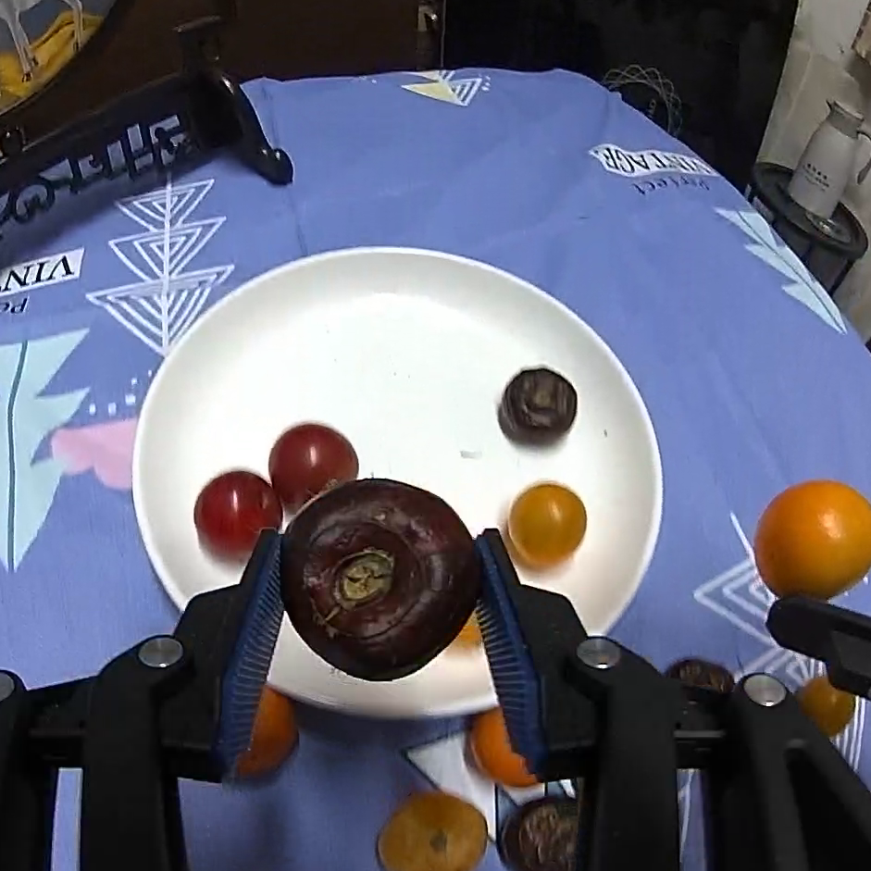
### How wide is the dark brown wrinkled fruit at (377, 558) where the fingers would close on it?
About 4.0 cm.

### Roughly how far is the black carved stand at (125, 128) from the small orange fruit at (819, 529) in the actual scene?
It's about 47.2 cm.

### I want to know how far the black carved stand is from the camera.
Somewhere near 37.3 cm.

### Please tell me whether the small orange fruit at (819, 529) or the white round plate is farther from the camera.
The white round plate is more distant.

